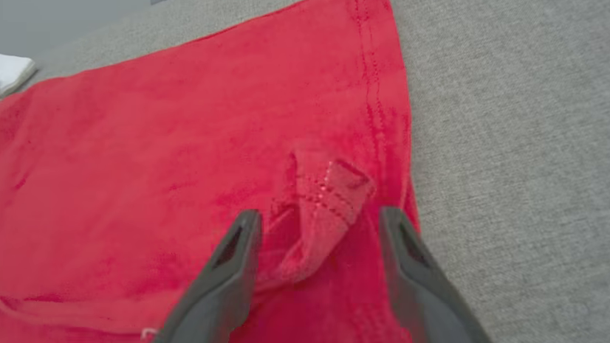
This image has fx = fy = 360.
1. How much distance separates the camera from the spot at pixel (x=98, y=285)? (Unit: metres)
0.155
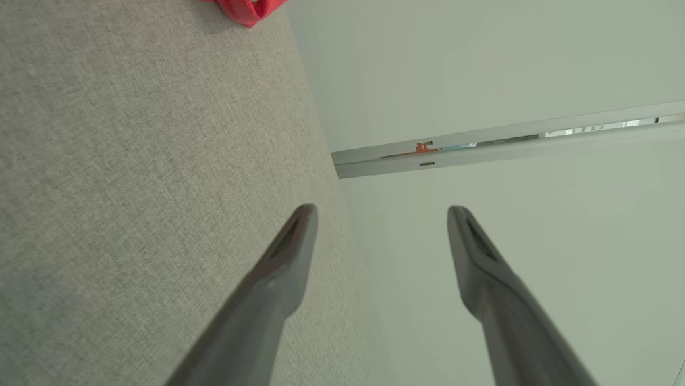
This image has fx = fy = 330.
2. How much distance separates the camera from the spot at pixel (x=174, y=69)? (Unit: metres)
0.200
